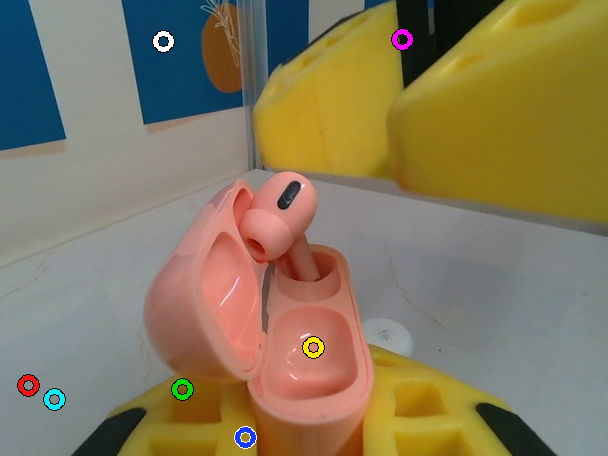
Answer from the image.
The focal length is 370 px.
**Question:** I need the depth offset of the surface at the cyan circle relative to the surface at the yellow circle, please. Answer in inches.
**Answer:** 8.0 in

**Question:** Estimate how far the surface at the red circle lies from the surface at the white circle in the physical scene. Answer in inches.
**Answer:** 20.9 in

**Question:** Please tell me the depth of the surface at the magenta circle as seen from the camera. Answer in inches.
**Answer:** 4.5 in

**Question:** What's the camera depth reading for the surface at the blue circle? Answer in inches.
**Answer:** 2.3 in

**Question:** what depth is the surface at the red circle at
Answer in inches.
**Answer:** 11.3 in

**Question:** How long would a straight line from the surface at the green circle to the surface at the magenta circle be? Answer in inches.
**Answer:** 4.4 in

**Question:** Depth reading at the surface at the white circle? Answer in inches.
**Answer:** 23.7 in

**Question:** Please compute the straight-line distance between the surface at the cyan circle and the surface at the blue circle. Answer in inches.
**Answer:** 11.6 in

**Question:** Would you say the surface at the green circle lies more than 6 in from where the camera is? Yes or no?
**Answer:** no

